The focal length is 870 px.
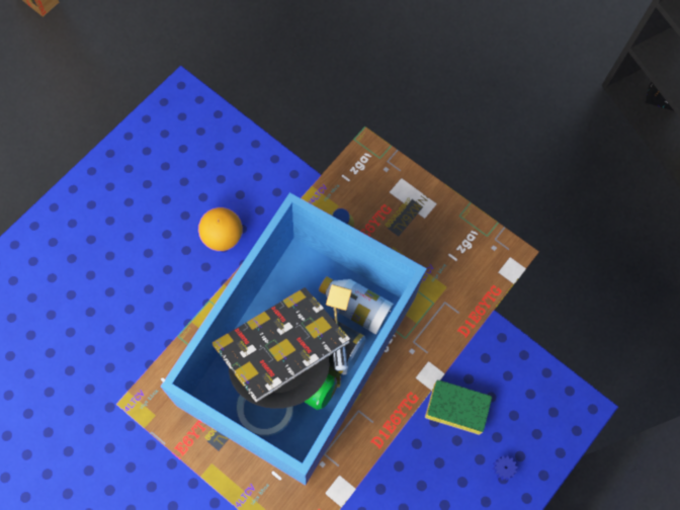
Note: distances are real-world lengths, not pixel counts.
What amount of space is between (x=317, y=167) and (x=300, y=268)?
0.877 metres

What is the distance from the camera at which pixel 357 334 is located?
145.7 centimetres

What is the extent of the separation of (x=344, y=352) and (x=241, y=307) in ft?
0.689

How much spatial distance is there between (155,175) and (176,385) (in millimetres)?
457

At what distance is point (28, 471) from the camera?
4.771ft

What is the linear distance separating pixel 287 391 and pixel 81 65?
151.4 centimetres

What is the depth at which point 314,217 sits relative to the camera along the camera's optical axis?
4.773ft

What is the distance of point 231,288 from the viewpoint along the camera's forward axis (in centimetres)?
139.5

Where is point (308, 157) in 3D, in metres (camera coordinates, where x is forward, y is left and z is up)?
(2.432, 0.089, 0.272)

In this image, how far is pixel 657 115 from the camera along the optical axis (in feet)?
8.174

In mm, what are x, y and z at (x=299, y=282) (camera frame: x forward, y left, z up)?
(1577, 74, -50)

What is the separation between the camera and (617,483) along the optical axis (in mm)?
1455

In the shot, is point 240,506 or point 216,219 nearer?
point 240,506

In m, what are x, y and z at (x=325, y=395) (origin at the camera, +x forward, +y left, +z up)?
(1.417, 0.024, -0.228)

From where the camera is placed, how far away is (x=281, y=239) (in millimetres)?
1522

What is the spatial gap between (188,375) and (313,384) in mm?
206

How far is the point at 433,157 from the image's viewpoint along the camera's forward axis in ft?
8.018

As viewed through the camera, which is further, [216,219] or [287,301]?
[216,219]

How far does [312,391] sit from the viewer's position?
137.1cm

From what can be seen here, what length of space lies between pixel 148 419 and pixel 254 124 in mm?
592
